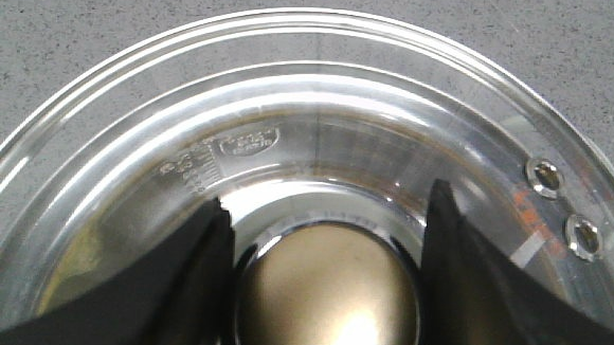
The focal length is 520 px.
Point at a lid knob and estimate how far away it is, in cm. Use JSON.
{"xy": [326, 313], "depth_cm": 10.0}
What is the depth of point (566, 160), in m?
0.173
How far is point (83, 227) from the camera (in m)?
0.161
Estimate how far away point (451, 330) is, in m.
0.100
